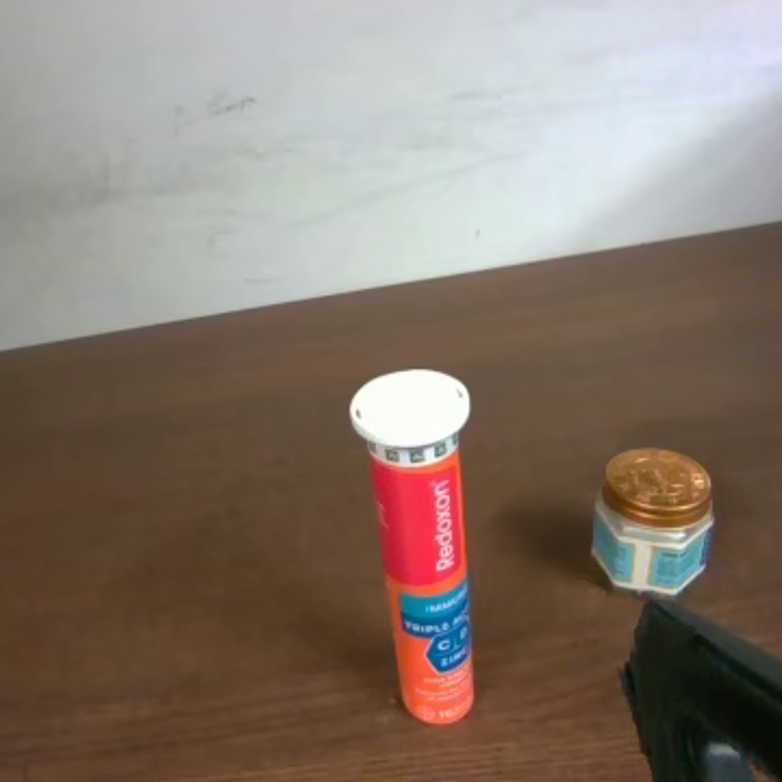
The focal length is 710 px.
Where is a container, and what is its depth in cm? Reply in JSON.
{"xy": [411, 405], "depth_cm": 20.0}
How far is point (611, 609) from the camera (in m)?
0.292
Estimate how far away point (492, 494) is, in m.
0.368
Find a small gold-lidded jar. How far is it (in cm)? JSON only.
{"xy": [652, 511], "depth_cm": 27.1}
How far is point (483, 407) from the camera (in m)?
0.439
